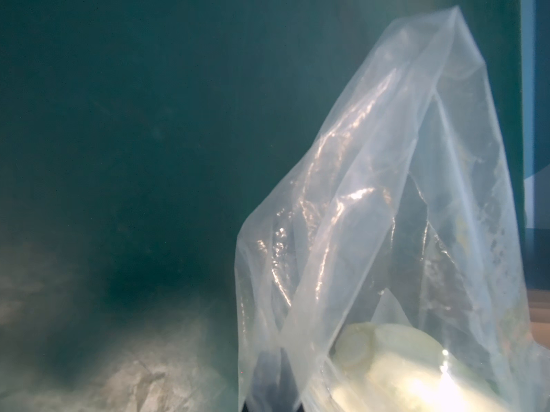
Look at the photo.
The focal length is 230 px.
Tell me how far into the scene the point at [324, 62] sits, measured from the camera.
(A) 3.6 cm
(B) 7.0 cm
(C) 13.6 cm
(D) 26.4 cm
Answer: C
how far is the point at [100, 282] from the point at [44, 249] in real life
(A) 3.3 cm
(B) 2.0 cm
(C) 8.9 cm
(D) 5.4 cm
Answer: B
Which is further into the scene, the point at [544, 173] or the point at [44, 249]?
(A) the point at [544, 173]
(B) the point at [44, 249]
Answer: A
